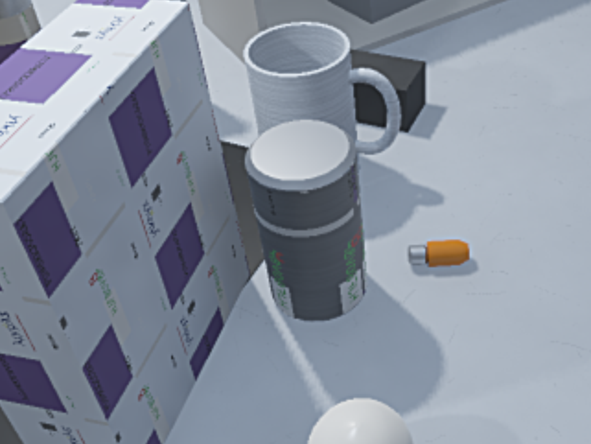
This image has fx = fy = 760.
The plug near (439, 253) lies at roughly 20.6 inches from the camera.
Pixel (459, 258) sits 20.6 inches from the camera.
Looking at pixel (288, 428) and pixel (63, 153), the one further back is pixel (288, 428).
